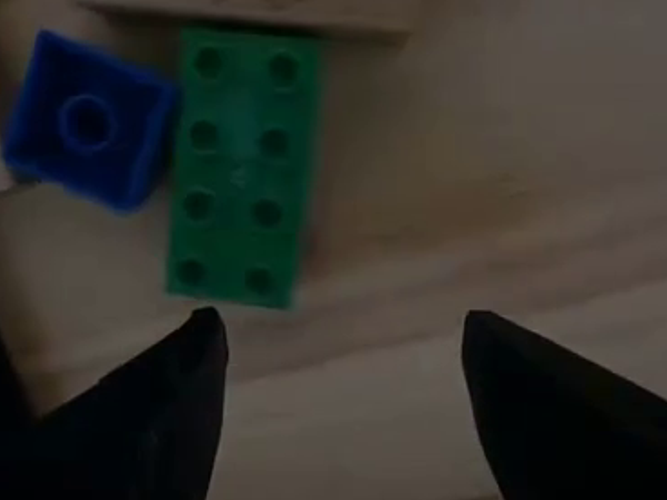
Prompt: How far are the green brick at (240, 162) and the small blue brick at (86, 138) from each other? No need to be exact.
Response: 4 cm

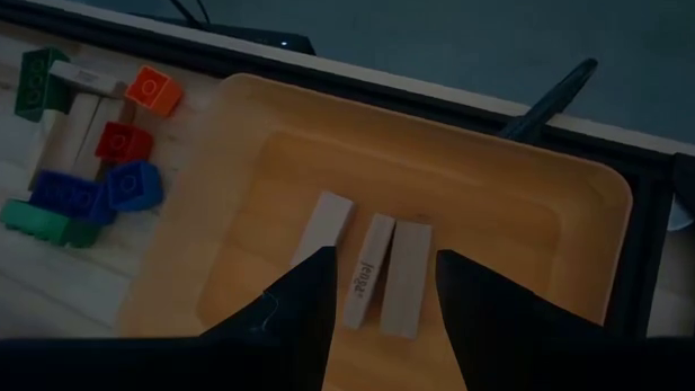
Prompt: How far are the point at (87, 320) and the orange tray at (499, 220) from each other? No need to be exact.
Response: 33 cm

